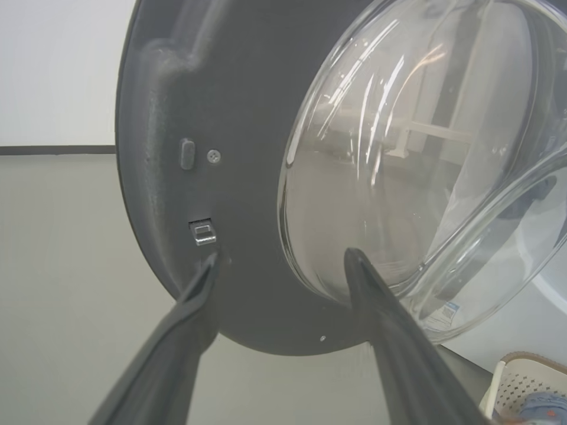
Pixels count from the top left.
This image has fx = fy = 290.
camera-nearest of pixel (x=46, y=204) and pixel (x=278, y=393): Pixel (x=278, y=393).
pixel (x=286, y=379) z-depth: 54.3 cm.
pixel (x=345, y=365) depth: 56.3 cm.
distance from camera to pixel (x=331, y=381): 53.9 cm.
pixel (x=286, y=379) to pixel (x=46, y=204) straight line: 80.3 cm.
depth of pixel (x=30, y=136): 90.2 cm.
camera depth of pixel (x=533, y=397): 47.5 cm.
